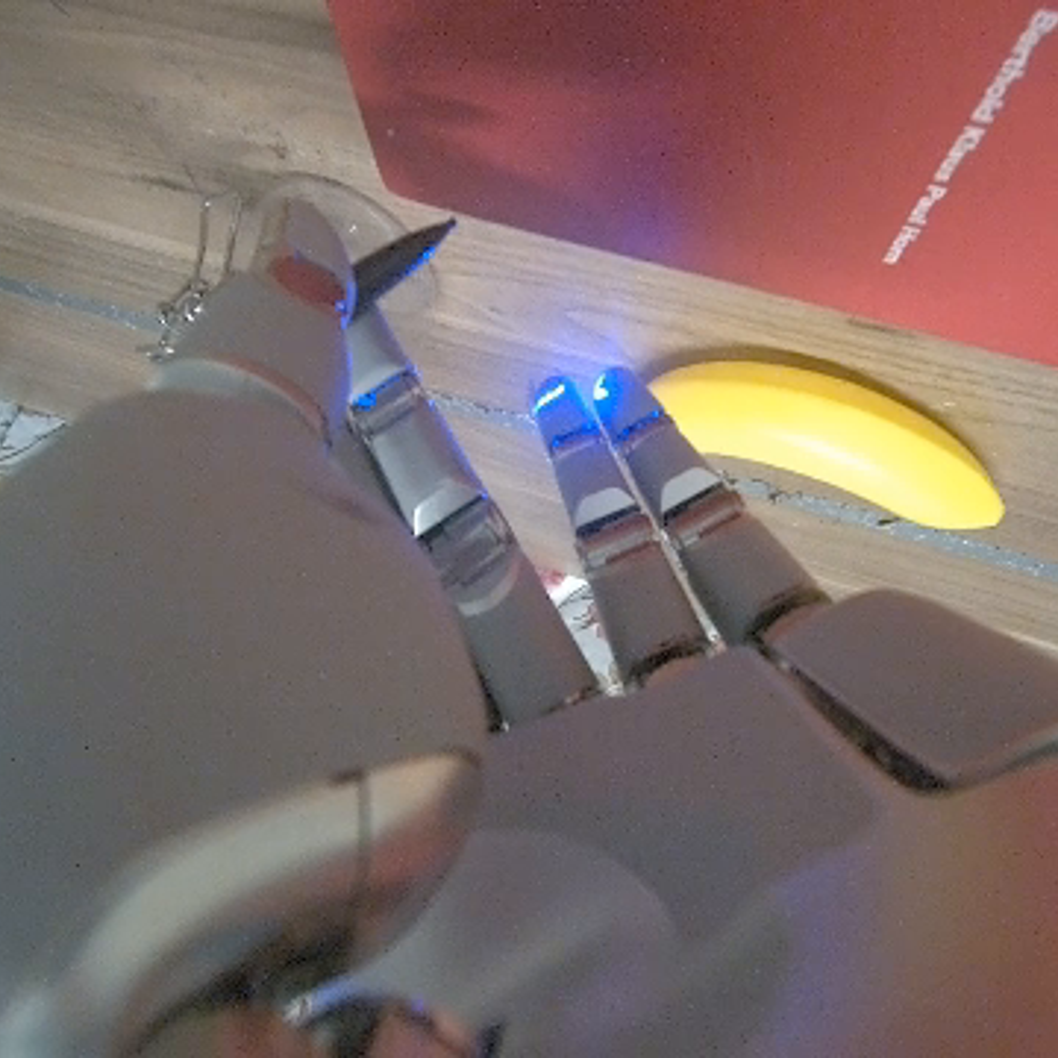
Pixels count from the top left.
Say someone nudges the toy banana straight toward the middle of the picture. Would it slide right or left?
left

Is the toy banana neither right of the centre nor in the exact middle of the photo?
no

